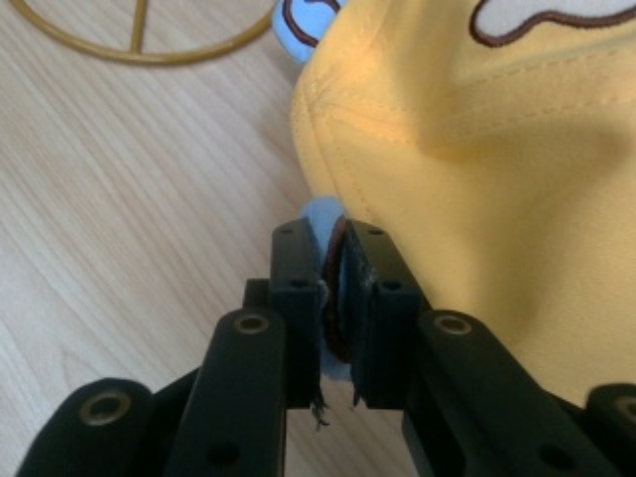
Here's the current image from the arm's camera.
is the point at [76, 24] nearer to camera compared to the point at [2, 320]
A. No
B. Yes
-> A
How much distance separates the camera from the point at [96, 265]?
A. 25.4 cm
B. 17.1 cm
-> B
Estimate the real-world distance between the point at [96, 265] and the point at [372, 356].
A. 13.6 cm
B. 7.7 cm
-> A
